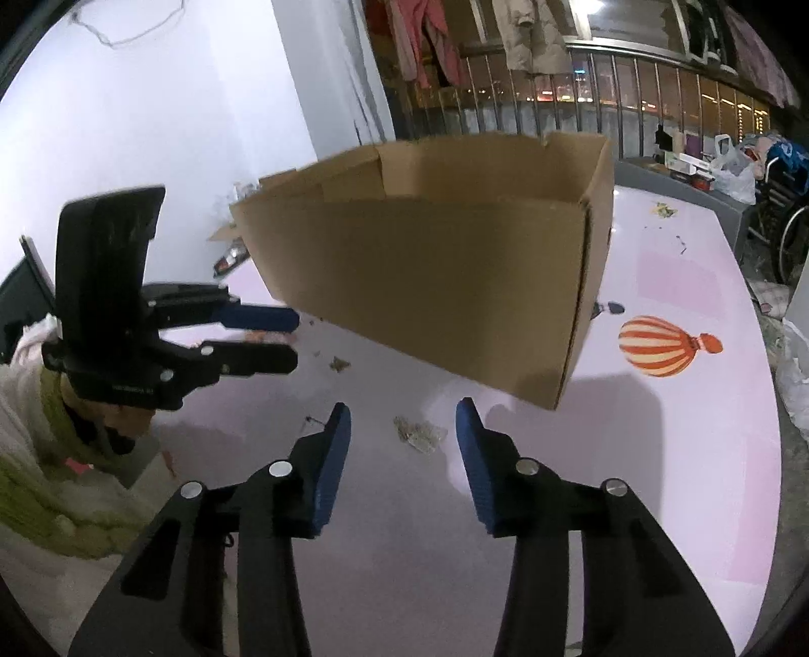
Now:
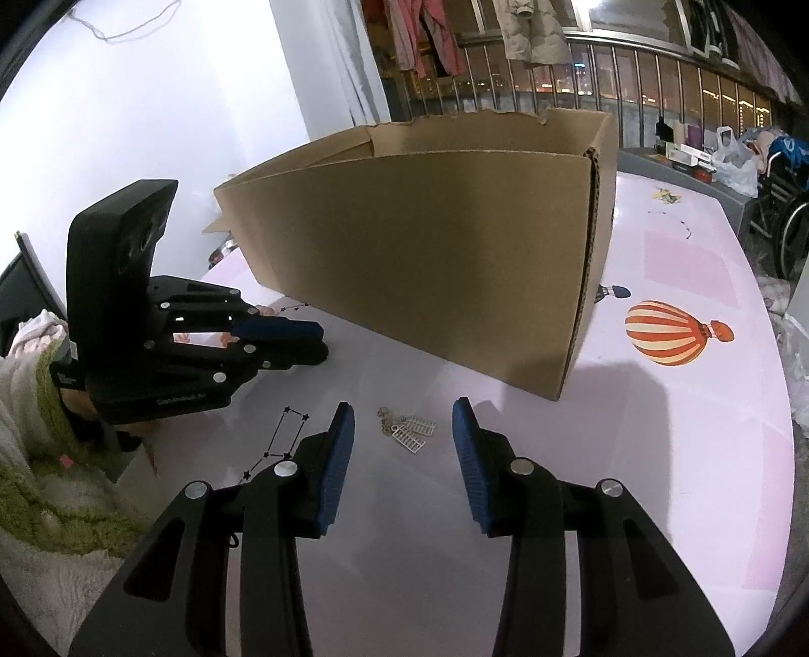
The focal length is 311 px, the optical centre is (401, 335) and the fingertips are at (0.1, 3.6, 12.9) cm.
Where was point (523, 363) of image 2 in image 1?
[522, 377]
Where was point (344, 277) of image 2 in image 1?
[357, 296]
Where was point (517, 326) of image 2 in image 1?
[516, 344]
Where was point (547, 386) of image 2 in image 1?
[544, 397]
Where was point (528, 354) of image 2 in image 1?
[526, 370]
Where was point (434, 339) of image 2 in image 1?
[439, 353]
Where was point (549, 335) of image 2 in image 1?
[545, 354]
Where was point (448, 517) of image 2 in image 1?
[454, 518]
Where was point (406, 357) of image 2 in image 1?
[415, 368]
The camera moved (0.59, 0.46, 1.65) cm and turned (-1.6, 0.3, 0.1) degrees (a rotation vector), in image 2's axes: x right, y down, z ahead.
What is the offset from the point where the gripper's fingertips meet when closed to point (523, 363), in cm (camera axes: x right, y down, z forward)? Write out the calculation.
Same point in image 1: (522, 377)
Lens distortion: small
With the camera's turn undone = (522, 377) rotated by (1.6, -0.3, -0.1) degrees = (520, 368)
Disparity in y = 368 - 363 = 5 px, too small to triangulate
Estimated depth ~ 13.4 cm
Right of the camera ~ 5.6 cm
Down from the camera ~ 1.3 cm
Offset = (right, down, depth) - fingertips = (5.6, 1.3, 13.4) - (0.1, 3.6, 12.9) = (5.5, -2.3, 0.5) cm
If I closed now, would that point be between the fingertips? no
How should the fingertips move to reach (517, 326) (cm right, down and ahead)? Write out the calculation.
Same point in image 1: (516, 344)
Lens distortion: too large to triangulate
Estimated depth ~ 12.0 cm
Right of the camera ~ 4.7 cm
Down from the camera ~ -0.4 cm
Offset = (right, down, depth) - fingertips = (4.7, -0.4, 12.0) - (0.1, 3.6, 12.9) = (4.6, -4.0, -0.9) cm
If I closed now, would that point be between the fingertips? no
